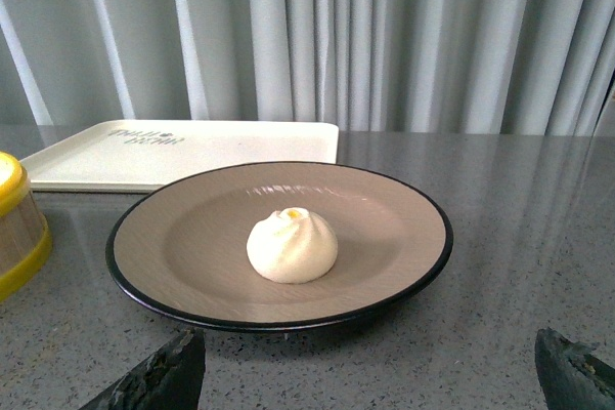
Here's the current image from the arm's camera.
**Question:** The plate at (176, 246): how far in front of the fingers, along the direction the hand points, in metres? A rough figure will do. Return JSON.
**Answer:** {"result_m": 0.17}

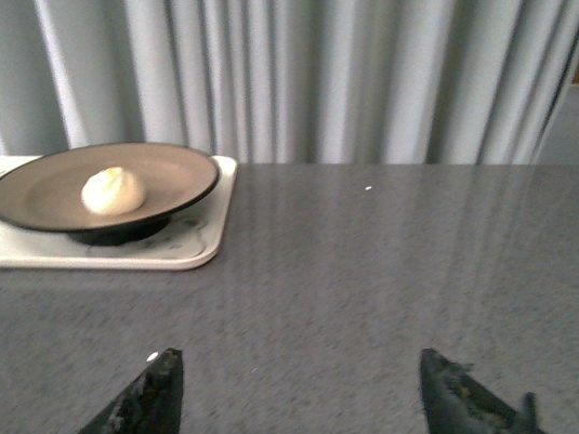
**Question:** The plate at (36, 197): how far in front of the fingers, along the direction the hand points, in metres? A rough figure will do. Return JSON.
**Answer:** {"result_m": 0.34}

